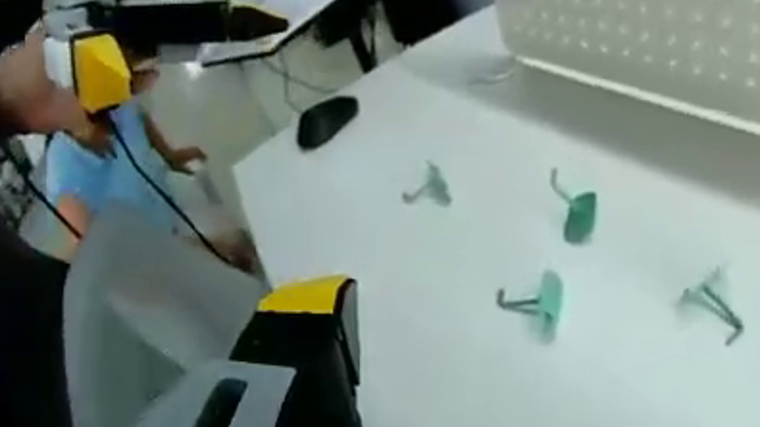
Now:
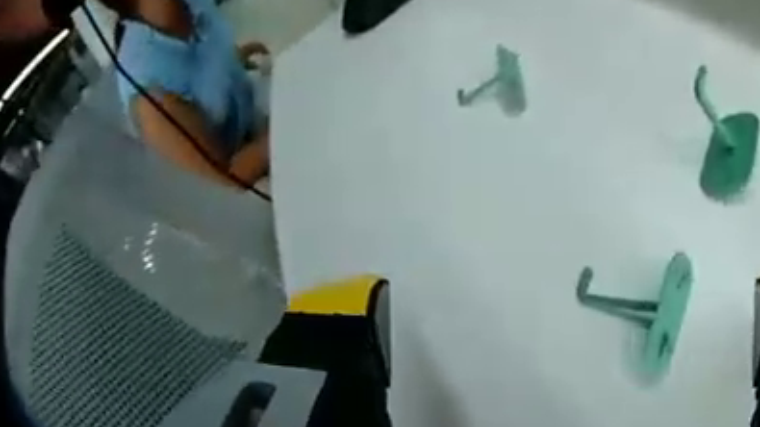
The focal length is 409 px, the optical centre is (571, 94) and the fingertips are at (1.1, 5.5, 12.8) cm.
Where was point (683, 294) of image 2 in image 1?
[558, 293]
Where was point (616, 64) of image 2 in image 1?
[507, 168]
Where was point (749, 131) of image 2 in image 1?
[591, 203]
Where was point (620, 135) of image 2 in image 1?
[512, 212]
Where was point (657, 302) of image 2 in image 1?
[538, 298]
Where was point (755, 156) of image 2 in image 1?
[595, 217]
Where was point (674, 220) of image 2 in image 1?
[548, 256]
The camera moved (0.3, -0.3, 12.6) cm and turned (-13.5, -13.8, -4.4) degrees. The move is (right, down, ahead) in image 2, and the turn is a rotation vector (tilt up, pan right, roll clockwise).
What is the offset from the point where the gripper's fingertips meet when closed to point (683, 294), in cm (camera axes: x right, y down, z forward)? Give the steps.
In image 1: (558, 293)
Lens distortion: large, but it mostly cancels out here
Corrected for the turn = (558, 293) rotated by (13.5, 13.8, 4.4) degrees = (644, 188)
Shift in y = 188 - 294 = -106 px
Pixels from centre = 188 - 94 = 94 px
Depth = (focal length * move down - pixels from centre * move ahead) / shift = (409 * (-0.3) - 94 * 12.6) / (-106) = (-122.7 - 1184.4) / (-106) = -1307.1 / (-106) = 12.3 cm
Right of the camera: about 3.8 cm
Down from the camera: about 6.8 cm
From the fingertips = (right, down, depth) - fingertips = (3.8, 6.8, 12.3) - (1.1, 5.5, 12.8) = (2.7, 1.3, -0.5) cm
Between the fingers? maybe
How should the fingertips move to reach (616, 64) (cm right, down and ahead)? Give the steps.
In image 1: (507, 168)
Lens distortion: too large to triangulate
Depth by eye: about 24.0 cm
Right of the camera = (x - centre x) * depth / focal length = (616 - 571) * 24.0 / 409 = 2.6 cm
Down from the camera = (y - centre y) * depth / focal length = (64 - 94) * 24.0 / 409 = -1.8 cm
From the fingertips = (right, down, depth) - fingertips = (2.6, -1.8, 24.0) - (1.1, 5.5, 12.8) = (1.5, -7.3, 11.2) cm
Between the fingers? no
